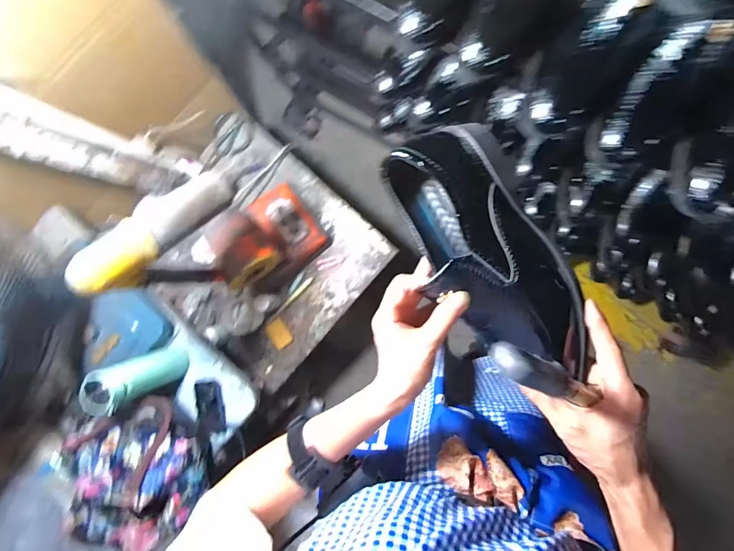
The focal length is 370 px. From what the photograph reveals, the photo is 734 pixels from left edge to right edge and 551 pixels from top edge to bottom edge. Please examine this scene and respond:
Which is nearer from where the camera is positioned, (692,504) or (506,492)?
(506,492)

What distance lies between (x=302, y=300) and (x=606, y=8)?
0.783m

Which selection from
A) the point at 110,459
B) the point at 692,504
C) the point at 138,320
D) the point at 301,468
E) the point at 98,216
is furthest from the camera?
the point at 692,504

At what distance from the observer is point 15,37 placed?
0.585 m

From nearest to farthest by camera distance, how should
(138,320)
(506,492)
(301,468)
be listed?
(301,468)
(506,492)
(138,320)

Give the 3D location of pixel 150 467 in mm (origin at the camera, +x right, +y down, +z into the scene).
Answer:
(-367, 324, 618)

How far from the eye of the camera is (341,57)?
115.5 cm

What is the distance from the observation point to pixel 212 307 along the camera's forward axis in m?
0.953

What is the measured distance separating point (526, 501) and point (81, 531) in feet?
2.364

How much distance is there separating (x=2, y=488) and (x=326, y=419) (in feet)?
2.442

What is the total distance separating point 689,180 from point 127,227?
0.715 m

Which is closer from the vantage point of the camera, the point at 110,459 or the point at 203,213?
the point at 203,213

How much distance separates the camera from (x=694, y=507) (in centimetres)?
134.9

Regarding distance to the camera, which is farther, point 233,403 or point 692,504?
point 692,504

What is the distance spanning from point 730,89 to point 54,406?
1163mm

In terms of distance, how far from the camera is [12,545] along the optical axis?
0.627 metres

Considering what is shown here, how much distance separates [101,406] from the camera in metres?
0.611

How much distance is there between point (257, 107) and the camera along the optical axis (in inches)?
47.84

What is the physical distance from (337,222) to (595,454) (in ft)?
2.469

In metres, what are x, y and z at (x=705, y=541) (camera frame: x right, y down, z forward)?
(1.227, 0.963, 1.329)

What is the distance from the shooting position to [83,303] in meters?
0.727

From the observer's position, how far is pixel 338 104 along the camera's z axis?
1253 mm

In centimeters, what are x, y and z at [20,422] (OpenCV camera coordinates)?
(-63.3, 26.7, 66.7)
